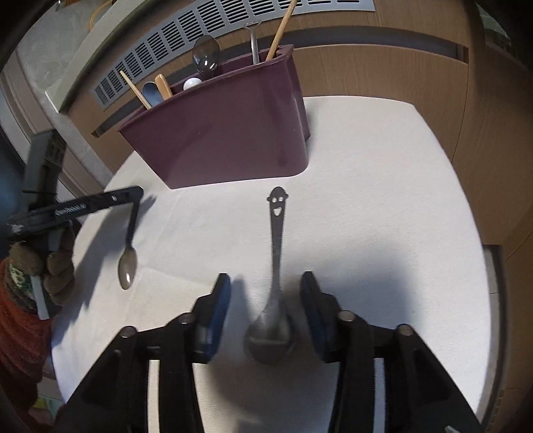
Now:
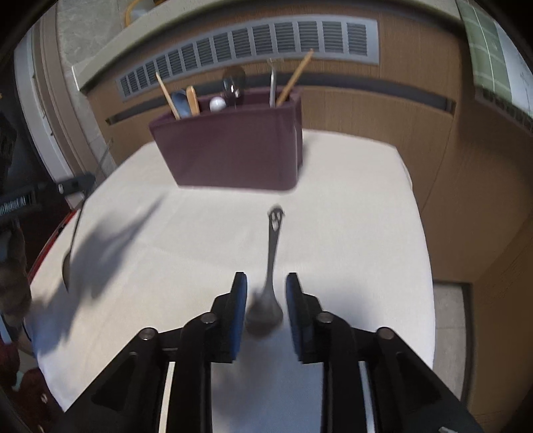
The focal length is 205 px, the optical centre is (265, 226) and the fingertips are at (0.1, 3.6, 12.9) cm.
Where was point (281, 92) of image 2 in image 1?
[266, 55]
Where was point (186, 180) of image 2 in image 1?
[176, 180]
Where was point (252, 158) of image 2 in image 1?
[242, 138]
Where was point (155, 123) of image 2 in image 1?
[127, 122]
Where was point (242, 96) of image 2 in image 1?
[218, 68]
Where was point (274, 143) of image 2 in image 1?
[266, 113]
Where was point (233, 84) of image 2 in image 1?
[206, 57]
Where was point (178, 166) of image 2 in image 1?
[163, 165]
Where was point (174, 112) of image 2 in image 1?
[145, 104]
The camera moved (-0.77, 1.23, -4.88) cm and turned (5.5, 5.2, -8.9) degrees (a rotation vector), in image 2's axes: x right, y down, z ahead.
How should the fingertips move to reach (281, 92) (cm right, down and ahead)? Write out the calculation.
In image 1: (266, 55)
Lens distortion: too large to triangulate
Depth by eye ≈ 20.6 cm
Right of the camera ≈ 1.9 cm
Down from the camera ≈ -15.8 cm
Offset = (right, down, depth) - fingertips = (1.9, -15.8, 20.6) - (0.1, 3.6, 12.9) = (1.8, -19.4, 7.7) cm
Between the fingers? no
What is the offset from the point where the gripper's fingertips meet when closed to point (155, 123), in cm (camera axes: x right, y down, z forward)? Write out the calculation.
In image 1: (127, 122)
Lens distortion: too large to triangulate
Depth by eye ≈ 19.9 cm
Right of the camera ≈ -13.3 cm
Down from the camera ≈ -12.4 cm
Offset = (right, down, depth) - fingertips = (-13.3, -12.4, 19.9) - (0.1, 3.6, 12.9) = (-13.4, -16.0, 7.0) cm
Between the fingers? no
